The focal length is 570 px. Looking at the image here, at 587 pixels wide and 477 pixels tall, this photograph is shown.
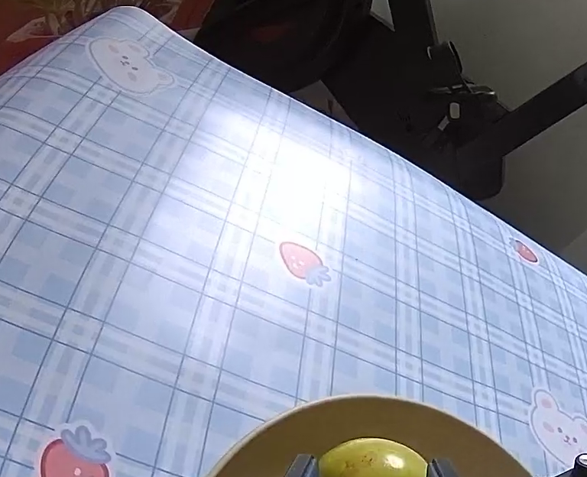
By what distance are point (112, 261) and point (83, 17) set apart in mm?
646

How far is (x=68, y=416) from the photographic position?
0.180m

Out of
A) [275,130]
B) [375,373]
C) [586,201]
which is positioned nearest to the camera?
[375,373]

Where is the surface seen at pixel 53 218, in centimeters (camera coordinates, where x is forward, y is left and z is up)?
(23.4, 10.5, 1.2)

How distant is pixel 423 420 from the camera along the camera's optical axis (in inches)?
8.63

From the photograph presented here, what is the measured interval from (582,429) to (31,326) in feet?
1.020

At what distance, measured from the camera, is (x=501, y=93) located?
1.197 metres

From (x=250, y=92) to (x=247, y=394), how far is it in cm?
23.2

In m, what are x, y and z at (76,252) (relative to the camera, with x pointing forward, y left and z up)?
(0.228, 0.092, -0.003)

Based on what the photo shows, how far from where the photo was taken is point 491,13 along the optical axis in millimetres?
1133

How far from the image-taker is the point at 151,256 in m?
0.245

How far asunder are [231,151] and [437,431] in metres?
0.191

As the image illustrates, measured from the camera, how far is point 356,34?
1036 millimetres

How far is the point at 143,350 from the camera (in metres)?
0.212

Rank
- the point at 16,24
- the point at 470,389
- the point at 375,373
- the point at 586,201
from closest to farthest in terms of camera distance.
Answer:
the point at 375,373 < the point at 470,389 < the point at 16,24 < the point at 586,201

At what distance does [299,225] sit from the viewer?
307 mm

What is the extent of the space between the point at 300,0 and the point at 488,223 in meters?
0.749

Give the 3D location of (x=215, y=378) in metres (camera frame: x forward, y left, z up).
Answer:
(0.218, 0.031, -0.054)

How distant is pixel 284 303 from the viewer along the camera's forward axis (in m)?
0.263

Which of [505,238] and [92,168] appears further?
[505,238]

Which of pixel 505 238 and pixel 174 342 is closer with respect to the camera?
pixel 174 342

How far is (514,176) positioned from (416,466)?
1241 mm

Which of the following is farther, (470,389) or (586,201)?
(586,201)
